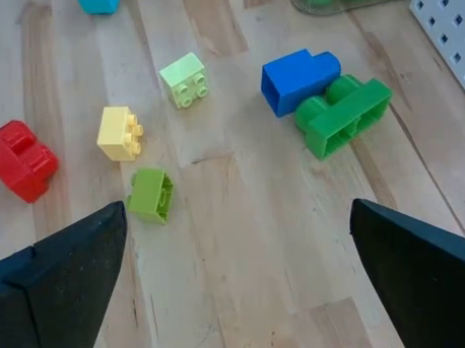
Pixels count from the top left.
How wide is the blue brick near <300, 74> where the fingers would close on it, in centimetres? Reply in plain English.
In reality, the blue brick near <300, 74> is 3.6 centimetres wide.
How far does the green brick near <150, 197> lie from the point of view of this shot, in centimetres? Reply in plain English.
Along the camera's viewing axis, the green brick near <150, 197> is 22.1 centimetres out.
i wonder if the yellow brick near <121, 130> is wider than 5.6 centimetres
no
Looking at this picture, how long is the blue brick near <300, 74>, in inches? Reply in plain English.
Measured end to end, the blue brick near <300, 74> is approximately 2.4 inches.
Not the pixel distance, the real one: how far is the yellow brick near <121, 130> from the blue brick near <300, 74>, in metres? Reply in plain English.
The distance separating the yellow brick near <121, 130> and the blue brick near <300, 74> is roughly 0.140 metres.
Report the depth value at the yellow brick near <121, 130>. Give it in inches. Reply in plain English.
In this image, the depth of the yellow brick near <121, 130> is roughly 9.6 inches.
